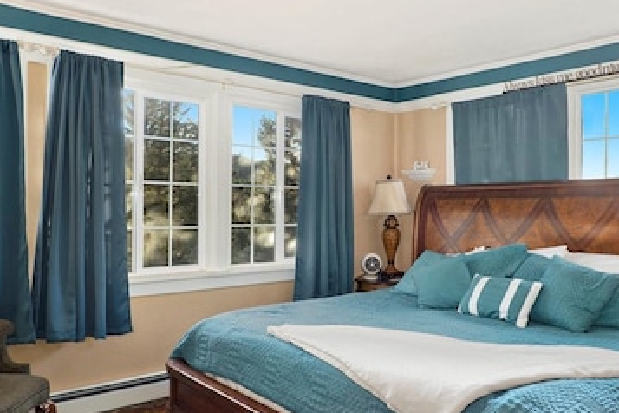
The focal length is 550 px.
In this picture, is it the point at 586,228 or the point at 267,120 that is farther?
the point at 267,120

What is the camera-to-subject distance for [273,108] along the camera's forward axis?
4.46 m

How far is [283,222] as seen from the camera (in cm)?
457

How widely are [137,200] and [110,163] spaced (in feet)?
1.23

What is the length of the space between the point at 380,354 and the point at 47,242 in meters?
2.14

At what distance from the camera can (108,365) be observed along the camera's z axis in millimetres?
3582

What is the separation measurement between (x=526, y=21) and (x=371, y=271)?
2.38 metres

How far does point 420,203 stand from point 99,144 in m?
2.71

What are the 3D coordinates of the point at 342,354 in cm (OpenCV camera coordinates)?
(13, 60, 224)

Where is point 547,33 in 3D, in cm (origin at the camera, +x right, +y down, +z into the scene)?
(159, -116, 372)

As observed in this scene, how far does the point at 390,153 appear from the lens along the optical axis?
526 cm

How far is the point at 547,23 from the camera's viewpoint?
351cm

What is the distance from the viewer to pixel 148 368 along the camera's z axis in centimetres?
378

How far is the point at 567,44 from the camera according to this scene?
13.0 feet

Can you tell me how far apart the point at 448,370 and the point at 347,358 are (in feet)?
1.32

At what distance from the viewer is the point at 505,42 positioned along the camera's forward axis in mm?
3913

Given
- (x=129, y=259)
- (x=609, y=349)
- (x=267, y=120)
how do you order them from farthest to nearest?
(x=267, y=120) > (x=129, y=259) > (x=609, y=349)

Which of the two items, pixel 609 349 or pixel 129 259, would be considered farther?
pixel 129 259

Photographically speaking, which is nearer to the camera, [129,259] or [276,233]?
[129,259]

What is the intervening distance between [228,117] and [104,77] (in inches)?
38.6

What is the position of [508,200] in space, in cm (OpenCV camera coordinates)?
(152, -5, 423)

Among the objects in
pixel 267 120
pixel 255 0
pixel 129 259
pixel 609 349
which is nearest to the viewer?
pixel 609 349

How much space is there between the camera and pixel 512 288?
10.4ft
